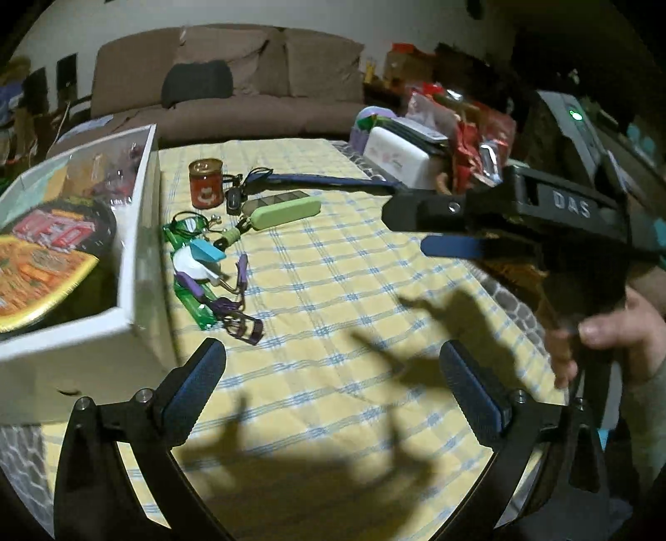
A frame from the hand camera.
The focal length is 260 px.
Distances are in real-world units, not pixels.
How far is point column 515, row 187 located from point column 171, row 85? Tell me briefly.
Somewhere around 150.9 centimetres.

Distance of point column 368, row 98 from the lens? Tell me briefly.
Estimated at 147.7 centimetres.

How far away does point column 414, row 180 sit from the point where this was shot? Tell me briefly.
Close to 44.8 centimetres.

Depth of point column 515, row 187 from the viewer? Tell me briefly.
Looks like 6.8 centimetres.

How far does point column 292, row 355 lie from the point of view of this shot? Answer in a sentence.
It's roughly 20.4 centimetres from the lens.

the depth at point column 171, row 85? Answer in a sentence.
It's roughly 87.5 centimetres from the lens.

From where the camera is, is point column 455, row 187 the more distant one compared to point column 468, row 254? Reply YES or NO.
YES

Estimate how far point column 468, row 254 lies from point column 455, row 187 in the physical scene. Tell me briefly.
Straight line: 31.1 centimetres.

